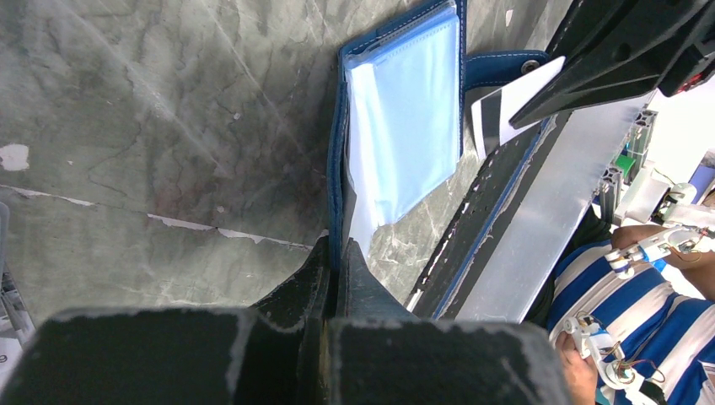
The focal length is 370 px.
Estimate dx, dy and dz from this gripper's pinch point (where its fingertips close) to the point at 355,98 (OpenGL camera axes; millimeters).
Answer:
(6, 61, -1)

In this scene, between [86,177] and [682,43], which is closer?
[86,177]

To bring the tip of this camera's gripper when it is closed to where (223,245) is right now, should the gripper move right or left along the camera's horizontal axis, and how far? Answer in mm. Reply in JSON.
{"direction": "left", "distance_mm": 48}

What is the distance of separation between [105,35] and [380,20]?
102 millimetres

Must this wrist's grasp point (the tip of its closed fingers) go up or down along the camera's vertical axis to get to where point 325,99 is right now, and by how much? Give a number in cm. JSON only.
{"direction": "up", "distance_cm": 6.1}

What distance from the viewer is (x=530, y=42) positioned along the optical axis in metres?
0.254

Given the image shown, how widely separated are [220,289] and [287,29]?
0.354 feet

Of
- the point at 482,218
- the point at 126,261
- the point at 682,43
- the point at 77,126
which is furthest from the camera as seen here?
the point at 482,218

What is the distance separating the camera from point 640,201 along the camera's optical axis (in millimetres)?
876

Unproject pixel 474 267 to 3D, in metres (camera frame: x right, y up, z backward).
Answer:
(0.119, -0.064, -0.368)

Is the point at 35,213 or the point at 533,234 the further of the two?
the point at 533,234

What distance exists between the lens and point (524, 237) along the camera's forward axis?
0.460m

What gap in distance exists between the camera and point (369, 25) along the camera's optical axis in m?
0.151

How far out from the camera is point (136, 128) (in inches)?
4.23

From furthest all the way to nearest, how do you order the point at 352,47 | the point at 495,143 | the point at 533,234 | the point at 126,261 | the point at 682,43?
the point at 533,234
the point at 495,143
the point at 682,43
the point at 352,47
the point at 126,261

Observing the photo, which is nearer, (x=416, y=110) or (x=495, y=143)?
(x=416, y=110)

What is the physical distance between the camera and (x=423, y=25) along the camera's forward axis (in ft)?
0.518

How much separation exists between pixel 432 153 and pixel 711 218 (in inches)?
40.07

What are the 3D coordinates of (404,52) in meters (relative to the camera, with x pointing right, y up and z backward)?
(0.020, 0.065, -0.155)

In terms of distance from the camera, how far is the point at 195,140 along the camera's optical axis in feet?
0.397

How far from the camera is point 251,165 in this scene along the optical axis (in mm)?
140

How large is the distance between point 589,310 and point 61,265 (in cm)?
111.9

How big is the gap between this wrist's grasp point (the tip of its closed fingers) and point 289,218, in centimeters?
3.2

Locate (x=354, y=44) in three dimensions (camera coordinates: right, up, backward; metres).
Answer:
(-0.001, 0.065, -0.147)

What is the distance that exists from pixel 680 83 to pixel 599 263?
0.946 m

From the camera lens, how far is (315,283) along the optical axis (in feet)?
0.309

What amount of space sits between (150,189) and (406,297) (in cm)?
22.3
